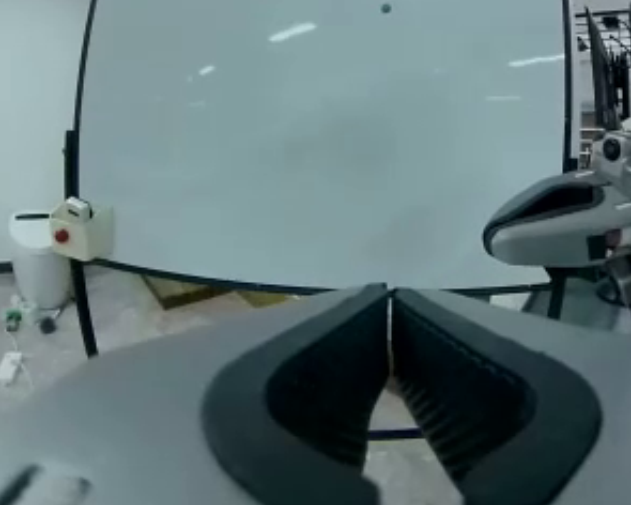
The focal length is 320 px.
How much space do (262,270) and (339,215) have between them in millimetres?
214

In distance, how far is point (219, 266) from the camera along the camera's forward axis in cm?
76.6

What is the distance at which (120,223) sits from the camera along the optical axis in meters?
0.772

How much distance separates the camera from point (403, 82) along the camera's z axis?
0.578 metres

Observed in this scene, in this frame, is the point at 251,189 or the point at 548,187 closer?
the point at 548,187

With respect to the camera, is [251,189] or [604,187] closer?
[604,187]

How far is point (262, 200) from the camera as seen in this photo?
2.302ft

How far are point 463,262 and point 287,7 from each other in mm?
689

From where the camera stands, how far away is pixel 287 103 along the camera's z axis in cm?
62.6

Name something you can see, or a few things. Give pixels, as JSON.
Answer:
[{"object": "cream box", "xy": [78, 225]}]

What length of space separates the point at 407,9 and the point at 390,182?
384 mm

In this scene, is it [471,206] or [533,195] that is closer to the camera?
[533,195]

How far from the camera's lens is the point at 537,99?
21.39 inches

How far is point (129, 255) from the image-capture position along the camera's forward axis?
2.613 feet

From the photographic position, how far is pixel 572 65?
49.8cm

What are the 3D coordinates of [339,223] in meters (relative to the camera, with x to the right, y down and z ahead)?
(0.049, -0.060, 0.696)

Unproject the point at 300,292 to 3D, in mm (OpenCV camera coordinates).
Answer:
(-33, 88, 755)
